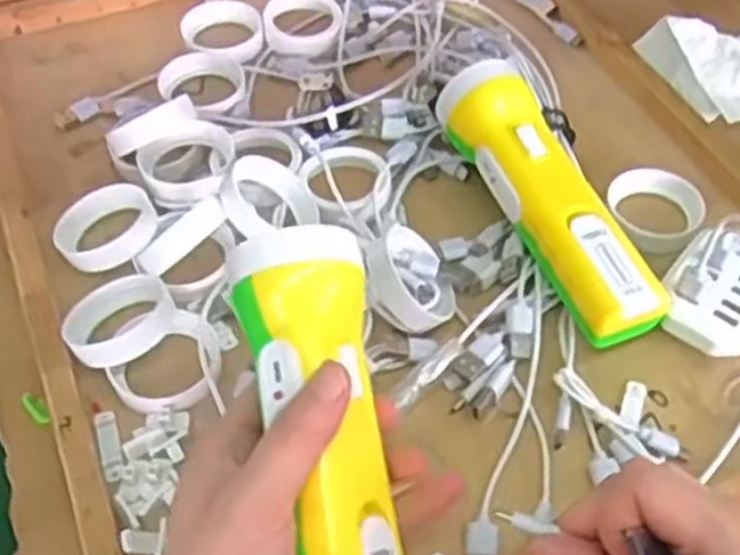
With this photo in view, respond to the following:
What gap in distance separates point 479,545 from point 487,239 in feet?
0.561

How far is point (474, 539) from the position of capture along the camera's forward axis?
1.241 ft

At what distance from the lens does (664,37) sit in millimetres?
577

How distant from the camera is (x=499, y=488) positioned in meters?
0.396

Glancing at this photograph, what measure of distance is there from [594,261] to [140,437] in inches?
8.94

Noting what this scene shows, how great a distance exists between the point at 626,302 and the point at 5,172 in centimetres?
34.7

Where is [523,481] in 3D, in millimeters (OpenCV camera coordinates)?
(69, 91, 399)

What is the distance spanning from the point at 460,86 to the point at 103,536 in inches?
11.43

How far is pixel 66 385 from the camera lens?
1.389ft

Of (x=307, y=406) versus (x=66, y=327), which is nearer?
(x=307, y=406)

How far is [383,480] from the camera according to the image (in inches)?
13.02

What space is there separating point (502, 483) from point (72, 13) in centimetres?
44.1

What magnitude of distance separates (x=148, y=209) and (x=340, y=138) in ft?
0.404

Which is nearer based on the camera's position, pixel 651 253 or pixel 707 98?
pixel 651 253

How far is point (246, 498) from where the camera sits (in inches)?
11.70

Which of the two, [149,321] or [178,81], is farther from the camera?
[178,81]

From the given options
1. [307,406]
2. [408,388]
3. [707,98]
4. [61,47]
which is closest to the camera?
[307,406]

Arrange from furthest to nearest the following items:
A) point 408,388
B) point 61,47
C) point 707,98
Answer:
point 61,47 > point 707,98 > point 408,388

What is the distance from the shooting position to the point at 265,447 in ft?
1.002

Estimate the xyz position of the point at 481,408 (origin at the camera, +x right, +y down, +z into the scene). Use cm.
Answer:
(5.3, 6.2, 42.1)

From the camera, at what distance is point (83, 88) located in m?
0.584

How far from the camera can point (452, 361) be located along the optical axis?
0.427 m

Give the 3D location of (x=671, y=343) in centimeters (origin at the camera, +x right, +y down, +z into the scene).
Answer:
(15.1, 3.3, 44.4)
